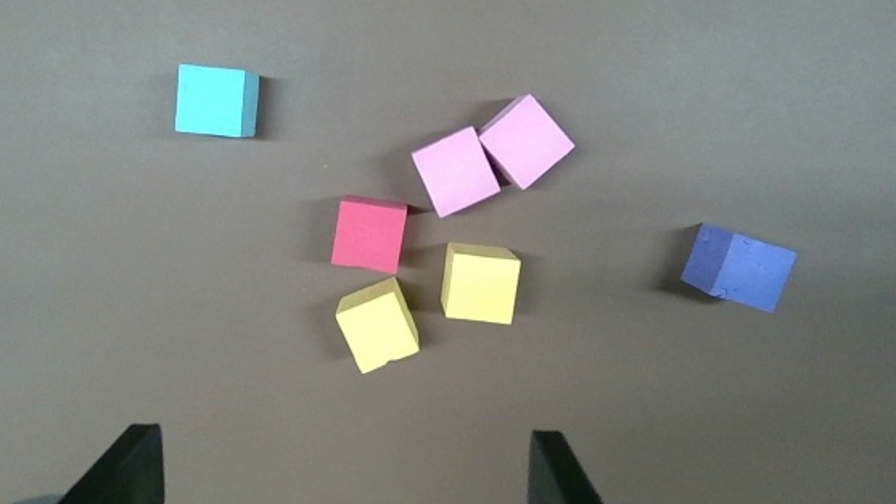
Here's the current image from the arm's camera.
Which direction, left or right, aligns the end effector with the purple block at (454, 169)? right
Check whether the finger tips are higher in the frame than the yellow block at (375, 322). no
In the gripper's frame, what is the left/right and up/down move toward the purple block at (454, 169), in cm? 7 cm right / 8 cm up
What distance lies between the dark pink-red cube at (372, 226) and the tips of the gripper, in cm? 41 cm
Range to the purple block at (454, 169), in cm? 56 cm
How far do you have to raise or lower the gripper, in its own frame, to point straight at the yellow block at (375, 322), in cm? 6 cm down
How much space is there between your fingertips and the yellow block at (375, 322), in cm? 42 cm
